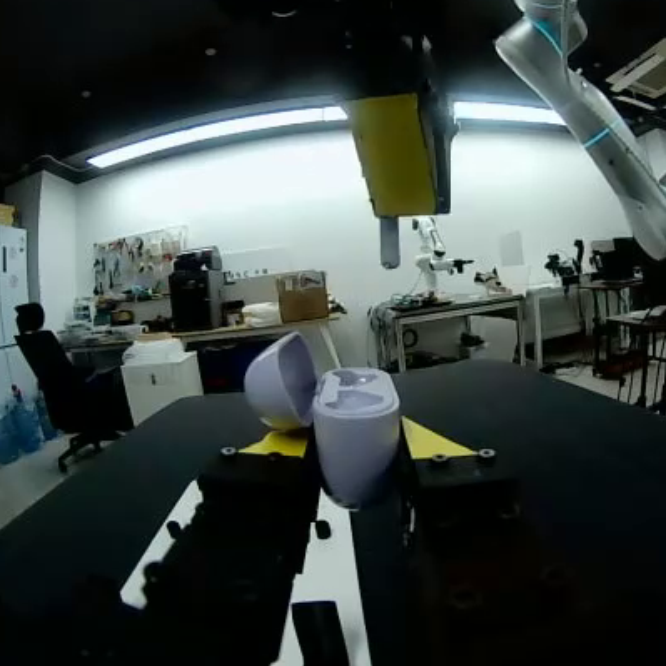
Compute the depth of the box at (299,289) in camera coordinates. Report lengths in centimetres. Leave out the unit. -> 244.5
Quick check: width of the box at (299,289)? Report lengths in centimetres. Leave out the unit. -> 33.0
